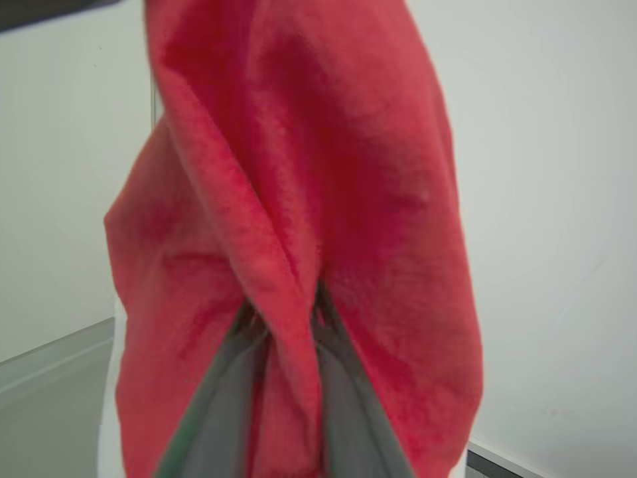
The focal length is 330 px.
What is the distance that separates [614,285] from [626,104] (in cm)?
25.8

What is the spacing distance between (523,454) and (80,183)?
41.04 inches

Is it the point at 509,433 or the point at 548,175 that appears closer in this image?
the point at 548,175

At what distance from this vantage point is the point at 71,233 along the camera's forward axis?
2.086 ft

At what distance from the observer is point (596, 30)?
46.7 cm

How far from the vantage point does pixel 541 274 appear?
0.551 metres

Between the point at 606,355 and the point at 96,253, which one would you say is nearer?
the point at 606,355

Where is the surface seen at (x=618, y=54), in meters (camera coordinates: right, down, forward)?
(0.405, -0.249, 0.459)

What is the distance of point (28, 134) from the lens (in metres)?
0.538

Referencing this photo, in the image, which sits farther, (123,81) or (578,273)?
(123,81)

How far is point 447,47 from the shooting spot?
56.8 cm

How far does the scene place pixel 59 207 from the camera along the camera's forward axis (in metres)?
0.608

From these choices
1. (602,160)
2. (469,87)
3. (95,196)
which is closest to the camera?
(602,160)

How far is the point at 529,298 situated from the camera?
566mm

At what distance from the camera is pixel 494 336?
604mm

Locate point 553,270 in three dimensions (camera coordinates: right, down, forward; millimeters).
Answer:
(378, 51, 541)

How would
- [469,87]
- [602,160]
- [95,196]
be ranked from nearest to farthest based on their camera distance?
[602,160]
[469,87]
[95,196]

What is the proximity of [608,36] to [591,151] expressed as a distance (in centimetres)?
15.1

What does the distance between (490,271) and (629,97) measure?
1.006ft

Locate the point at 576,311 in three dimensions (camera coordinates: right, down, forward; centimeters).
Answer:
(41.4, 11.6, 53.2)

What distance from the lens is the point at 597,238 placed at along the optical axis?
1.652 feet

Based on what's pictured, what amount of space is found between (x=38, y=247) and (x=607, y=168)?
0.983 metres

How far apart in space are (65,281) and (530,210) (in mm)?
901
